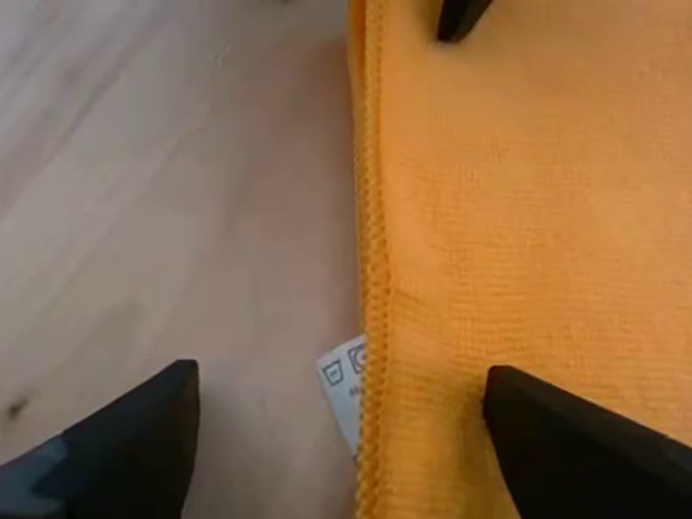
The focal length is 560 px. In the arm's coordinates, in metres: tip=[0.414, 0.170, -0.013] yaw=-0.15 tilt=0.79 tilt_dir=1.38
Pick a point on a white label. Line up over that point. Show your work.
White label: pixel (341, 386)
Spot straight below the gripper: (348, 403)
Error right in the picture ≈ -0.001 m
Error up in the picture ≈ 0.004 m
Picture right, in the arm's axes = (cos(yaw), sin(yaw)) = (cos(-0.15), sin(-0.15)) = (0.989, -0.149)
Picture up, in the arm's axes = (-sin(yaw), cos(yaw)) = (0.149, 0.989)
Move = error right × picture right + error up × picture up = -0.001 × (0.989, -0.149) + 0.004 × (0.149, 0.989) = (0.000, 0.004) m
Target = tip + move = (0.414, 0.170) + (0.000, 0.004) = (0.414, 0.174) m
Length of the move = √(0.000² + 0.004²) = 0.004 m
Lined up already (within 0.02 m)? 0.004 < 0.02, so yes
